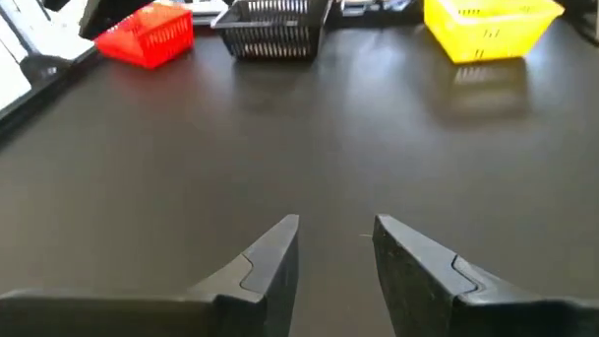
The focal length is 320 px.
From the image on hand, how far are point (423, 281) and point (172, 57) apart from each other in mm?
520

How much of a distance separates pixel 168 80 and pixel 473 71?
39.5 cm

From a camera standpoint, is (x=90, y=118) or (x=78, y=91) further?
(x=78, y=91)

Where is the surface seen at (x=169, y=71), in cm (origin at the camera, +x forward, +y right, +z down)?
(46.1, -18.9, -14.0)

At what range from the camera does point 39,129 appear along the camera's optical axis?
14.94 inches

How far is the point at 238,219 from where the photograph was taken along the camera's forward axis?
0.25 meters

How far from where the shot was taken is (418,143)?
0.30 m

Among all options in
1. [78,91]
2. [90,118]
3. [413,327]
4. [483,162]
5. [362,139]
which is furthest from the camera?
[78,91]

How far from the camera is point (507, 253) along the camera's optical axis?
0.21 meters

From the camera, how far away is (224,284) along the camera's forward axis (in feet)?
0.20

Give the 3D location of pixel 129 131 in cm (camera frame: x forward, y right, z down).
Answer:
(35.9, -19.3, -4.2)

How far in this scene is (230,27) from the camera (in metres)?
0.42

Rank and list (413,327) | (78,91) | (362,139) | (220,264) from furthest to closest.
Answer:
(78,91)
(362,139)
(220,264)
(413,327)

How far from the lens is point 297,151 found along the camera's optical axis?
1.010ft

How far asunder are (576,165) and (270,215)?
0.26 meters

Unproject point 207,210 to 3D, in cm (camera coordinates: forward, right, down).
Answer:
(26.4, -7.7, 3.5)

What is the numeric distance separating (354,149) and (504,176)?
0.13 m

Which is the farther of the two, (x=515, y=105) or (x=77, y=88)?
(x=77, y=88)

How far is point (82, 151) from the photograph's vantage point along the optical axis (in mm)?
341

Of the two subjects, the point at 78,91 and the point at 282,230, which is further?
the point at 78,91

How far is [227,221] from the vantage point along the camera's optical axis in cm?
25.4

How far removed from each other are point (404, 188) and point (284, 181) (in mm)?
101

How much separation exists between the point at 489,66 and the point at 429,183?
22.3 cm
